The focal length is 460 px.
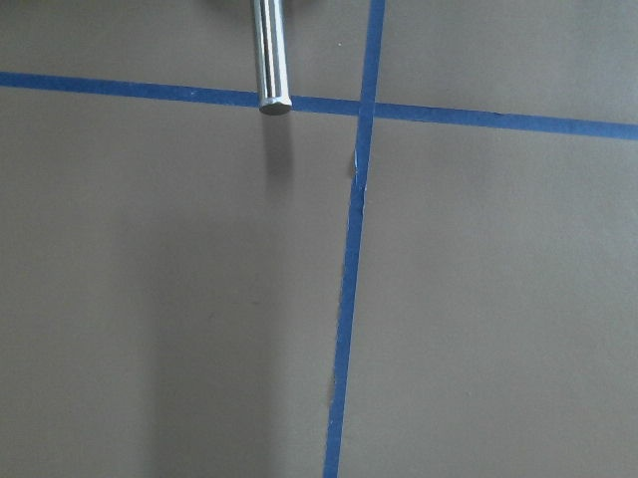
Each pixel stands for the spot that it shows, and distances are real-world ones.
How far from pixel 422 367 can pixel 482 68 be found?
0.21 m

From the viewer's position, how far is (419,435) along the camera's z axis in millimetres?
315

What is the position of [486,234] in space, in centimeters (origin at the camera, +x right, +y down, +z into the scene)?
(11.2, -0.2, 31.0)

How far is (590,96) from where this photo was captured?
12.03 inches

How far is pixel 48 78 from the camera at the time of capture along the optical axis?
31.4 cm

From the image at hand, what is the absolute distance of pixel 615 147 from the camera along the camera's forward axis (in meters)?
0.31

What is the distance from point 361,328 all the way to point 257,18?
0.20 meters

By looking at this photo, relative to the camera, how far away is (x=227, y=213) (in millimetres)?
314

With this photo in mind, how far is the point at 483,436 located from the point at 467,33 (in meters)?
0.27

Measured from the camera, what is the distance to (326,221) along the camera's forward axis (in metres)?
0.31

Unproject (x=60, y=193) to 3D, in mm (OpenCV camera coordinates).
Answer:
(-179, -30, 317)

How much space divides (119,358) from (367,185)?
20.8 centimetres

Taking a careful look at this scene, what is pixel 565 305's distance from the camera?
1.018 ft

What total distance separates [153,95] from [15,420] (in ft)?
0.81

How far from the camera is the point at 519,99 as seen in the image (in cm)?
30.7

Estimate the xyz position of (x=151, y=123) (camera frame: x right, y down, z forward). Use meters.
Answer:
(-0.115, -0.077, 0.313)

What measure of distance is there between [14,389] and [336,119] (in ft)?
0.96

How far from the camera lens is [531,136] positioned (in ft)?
1.01
